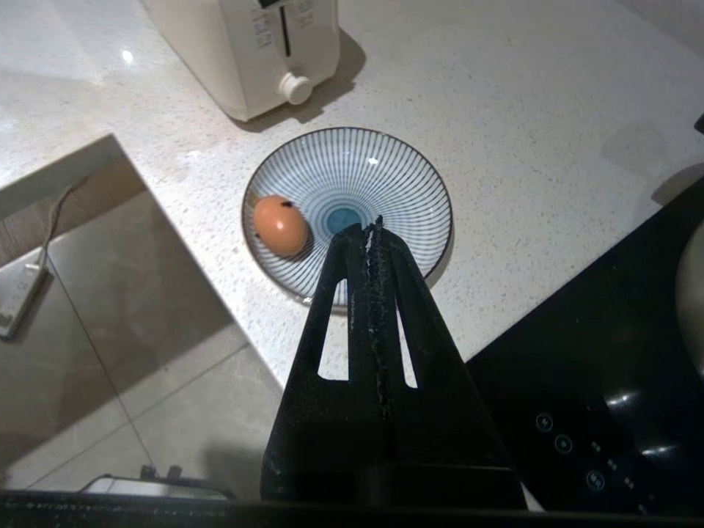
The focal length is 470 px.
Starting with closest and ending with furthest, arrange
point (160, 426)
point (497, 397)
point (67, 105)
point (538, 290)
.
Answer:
point (497, 397)
point (538, 290)
point (67, 105)
point (160, 426)

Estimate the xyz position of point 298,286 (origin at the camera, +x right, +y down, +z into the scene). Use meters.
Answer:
(-0.045, 0.018, 0.394)

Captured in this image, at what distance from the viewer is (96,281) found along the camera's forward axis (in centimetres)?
129.8

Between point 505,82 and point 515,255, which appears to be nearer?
point 515,255

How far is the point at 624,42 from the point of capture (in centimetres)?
56.2

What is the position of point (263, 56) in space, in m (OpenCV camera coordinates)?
(-0.077, -0.181, 0.410)

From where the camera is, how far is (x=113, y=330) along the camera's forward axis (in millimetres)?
1240

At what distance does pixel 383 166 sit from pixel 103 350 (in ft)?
3.54

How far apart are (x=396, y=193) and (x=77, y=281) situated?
118.8cm

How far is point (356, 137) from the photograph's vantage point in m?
0.45

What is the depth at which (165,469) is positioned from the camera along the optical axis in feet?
3.61

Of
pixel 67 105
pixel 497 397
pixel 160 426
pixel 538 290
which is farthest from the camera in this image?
pixel 160 426

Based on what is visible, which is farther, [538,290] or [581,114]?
[581,114]

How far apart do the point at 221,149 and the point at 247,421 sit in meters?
0.86

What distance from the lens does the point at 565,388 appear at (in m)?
0.38

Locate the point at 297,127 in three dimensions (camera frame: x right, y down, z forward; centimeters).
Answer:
(-5.7, -14.2, 49.0)

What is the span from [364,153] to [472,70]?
184 millimetres

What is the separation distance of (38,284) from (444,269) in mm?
1294

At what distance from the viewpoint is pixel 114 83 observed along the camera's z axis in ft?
1.66

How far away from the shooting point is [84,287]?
1289mm

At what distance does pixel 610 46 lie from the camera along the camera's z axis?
558mm

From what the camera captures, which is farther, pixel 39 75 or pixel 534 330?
pixel 39 75

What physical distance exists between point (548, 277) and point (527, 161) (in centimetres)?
12.5
